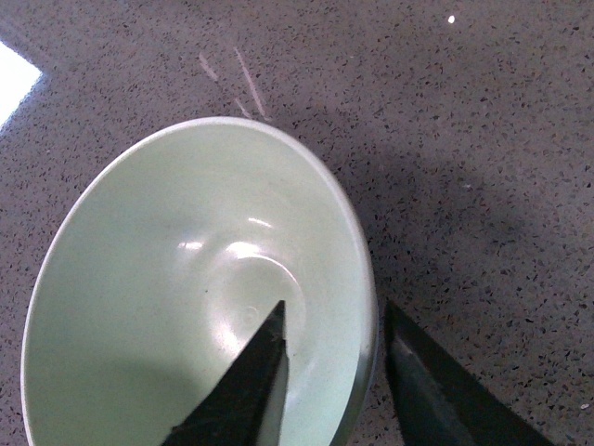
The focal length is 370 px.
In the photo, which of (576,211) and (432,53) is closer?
(576,211)

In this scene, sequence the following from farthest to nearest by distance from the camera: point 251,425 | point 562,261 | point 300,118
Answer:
point 300,118, point 562,261, point 251,425

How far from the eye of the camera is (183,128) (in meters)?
0.129

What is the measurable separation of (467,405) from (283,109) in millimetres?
187

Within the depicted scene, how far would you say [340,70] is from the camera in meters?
0.216

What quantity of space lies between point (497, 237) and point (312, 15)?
0.175 meters

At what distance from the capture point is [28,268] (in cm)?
23.9

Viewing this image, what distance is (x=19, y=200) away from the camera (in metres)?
0.259

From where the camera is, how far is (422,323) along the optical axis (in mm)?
85

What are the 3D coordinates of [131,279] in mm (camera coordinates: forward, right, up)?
(170, -77, -24)

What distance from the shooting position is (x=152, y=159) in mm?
143

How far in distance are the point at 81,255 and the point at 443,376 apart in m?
0.144

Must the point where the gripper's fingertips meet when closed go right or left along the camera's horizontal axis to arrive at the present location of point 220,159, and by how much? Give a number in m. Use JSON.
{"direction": "left", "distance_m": 0.038}

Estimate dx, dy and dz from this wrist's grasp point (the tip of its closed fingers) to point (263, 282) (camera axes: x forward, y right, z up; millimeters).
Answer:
(79, -24, -4)

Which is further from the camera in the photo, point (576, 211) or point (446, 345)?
point (576, 211)

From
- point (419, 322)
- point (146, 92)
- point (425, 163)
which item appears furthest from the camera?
point (146, 92)

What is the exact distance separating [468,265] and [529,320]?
0.032 meters

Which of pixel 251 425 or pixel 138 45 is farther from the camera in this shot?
pixel 138 45

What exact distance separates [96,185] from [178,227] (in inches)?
1.60

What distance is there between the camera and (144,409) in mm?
160

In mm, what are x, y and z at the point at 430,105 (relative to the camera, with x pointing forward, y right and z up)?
(195, 70, 65)

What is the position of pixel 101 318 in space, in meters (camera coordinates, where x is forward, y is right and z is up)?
(0.161, -0.086, -0.040)

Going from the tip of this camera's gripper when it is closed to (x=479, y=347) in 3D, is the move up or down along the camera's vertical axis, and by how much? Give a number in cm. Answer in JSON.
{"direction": "down", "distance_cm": 2.9}

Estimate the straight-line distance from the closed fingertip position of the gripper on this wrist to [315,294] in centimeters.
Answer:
6.5

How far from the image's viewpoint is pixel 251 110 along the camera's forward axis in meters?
0.225

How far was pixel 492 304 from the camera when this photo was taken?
160 millimetres
